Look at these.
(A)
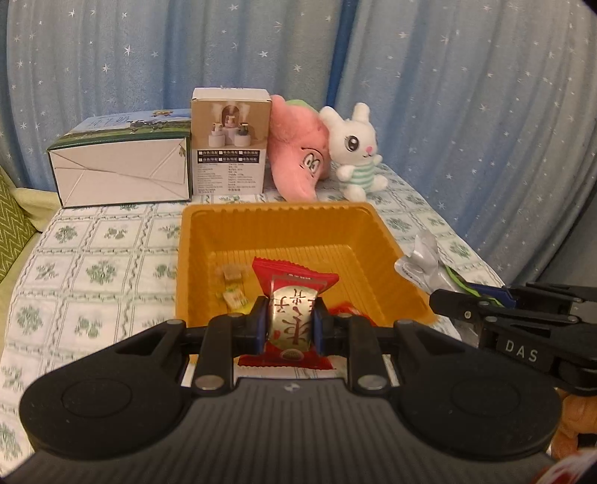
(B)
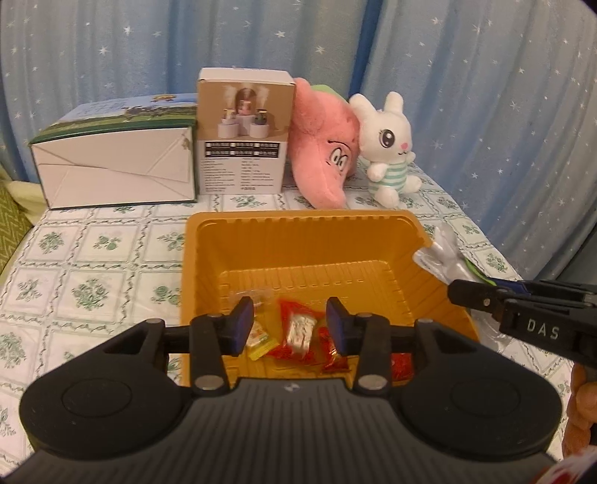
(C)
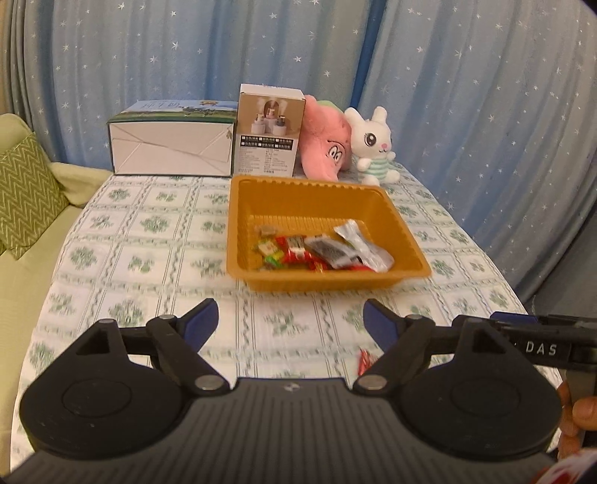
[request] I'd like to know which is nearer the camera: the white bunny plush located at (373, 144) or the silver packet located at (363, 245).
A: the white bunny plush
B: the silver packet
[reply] B: the silver packet
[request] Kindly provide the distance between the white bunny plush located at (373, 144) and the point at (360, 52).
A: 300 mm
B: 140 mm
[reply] A: 300 mm
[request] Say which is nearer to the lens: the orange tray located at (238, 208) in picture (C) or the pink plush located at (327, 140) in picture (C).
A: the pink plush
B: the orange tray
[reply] B: the orange tray
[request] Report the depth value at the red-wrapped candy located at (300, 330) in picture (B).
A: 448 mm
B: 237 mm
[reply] B: 237 mm
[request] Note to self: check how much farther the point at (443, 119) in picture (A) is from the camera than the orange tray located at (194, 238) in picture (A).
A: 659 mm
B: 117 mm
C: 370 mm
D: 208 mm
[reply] C: 370 mm
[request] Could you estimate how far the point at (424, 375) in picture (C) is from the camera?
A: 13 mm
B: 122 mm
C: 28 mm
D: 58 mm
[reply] D: 58 mm
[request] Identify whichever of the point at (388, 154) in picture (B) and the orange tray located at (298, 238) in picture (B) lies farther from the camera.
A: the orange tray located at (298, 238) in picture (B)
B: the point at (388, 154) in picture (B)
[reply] B: the point at (388, 154) in picture (B)
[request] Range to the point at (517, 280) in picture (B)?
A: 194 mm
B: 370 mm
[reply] B: 370 mm
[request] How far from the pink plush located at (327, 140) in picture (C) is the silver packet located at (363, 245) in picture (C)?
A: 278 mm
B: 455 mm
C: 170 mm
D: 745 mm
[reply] A: 278 mm
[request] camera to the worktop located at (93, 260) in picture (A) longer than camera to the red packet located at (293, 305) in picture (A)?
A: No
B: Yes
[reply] B: Yes
